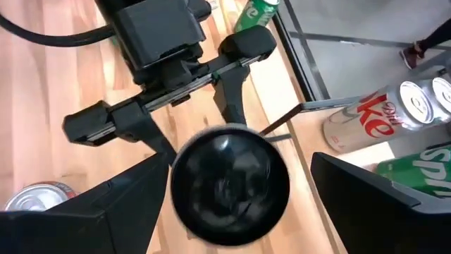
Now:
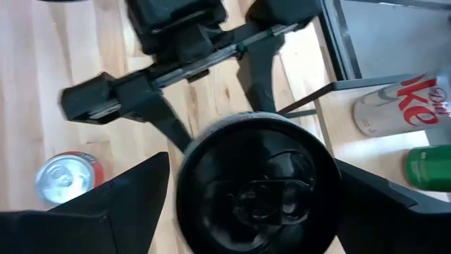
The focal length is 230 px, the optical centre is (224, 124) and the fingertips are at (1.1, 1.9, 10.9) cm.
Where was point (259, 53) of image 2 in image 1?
[230, 80]
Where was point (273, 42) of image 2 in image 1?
[241, 71]
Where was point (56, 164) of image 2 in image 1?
[27, 194]
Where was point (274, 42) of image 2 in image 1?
[242, 71]
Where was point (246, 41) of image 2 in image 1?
[219, 71]
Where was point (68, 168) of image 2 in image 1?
[40, 199]
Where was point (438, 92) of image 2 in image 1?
[389, 106]
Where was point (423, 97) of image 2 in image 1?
[378, 110]
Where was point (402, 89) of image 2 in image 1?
[360, 105]
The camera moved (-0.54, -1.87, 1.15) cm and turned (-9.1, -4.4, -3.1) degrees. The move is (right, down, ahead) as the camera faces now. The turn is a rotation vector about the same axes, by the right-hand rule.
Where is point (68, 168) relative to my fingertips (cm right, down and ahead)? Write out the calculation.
Same point in image 1: (40, 199)
Lens distortion: small
Corrected for the turn = (40, 199) rotated by (9.1, 4.4, 3.1) degrees = (70, 149)
Shift in y = 149 - 168 = -19 px
Pixels from centre = 149 - 124 = 25 px
Depth = (focal length * move down - pixels from centre * move ahead) / shift = (230 * (-1.87) - 25 * 1.15) / (-19) = (-430.1 - 28.75) / (-19) = -458.85 / (-19) = 24.2 cm
Right of the camera ~ -16.7 cm
Down from the camera ~ 4.7 cm
Offset = (right, down, depth) - fingertips = (-16.7, 4.7, 24.2) - (1.1, 1.9, 10.9) = (-17.8, 2.8, 13.3) cm
Would the fingertips close on that exact spot? no
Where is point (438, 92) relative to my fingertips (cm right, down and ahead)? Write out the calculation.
Same point in image 1: (389, 106)
Lens distortion: small
Corrected for the turn = (389, 106) rotated by (9.1, 4.4, 3.1) degrees = (424, 76)
Shift in y = 76 - 92 = -16 px
Pixels from centre = 76 - 124 = -48 px
Depth = (focal length * move down - pixels from centre * move ahead) / shift = (230 * (-1.87) - (-48) * 1.15) / (-16) = (-430.1 - (-55.2)) / (-16) = -374.9 / (-16) = 23.4 cm
Right of the camera ~ 22.1 cm
Down from the camera ~ -3.3 cm
Offset = (right, down, depth) - fingertips = (22.1, -3.3, 23.4) - (1.1, 1.9, 10.9) = (21.0, -5.2, 12.5) cm
Would the fingertips close on that exact spot? no
